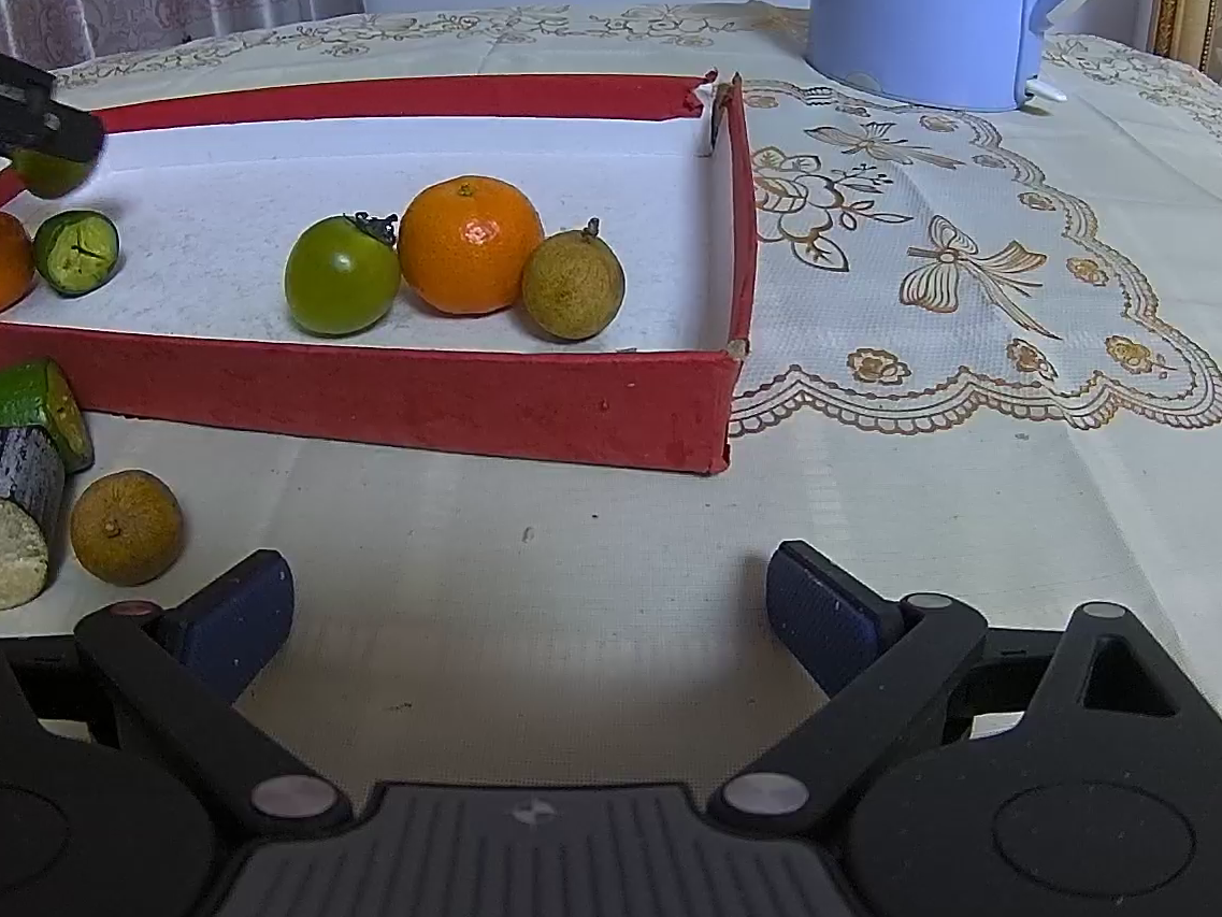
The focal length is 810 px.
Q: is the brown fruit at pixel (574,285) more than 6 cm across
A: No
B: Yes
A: A
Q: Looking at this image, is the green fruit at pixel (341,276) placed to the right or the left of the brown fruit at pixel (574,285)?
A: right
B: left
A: B
